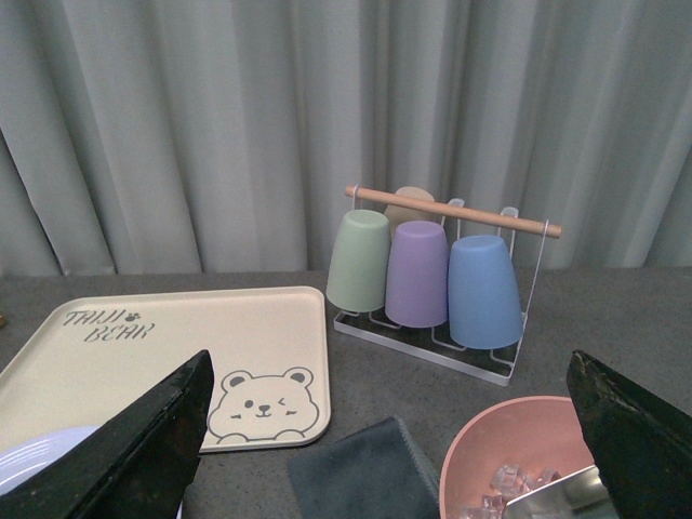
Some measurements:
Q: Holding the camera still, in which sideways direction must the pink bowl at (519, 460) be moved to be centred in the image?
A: left
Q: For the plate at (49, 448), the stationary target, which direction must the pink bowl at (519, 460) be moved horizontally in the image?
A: left
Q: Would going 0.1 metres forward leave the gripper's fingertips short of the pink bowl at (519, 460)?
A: yes
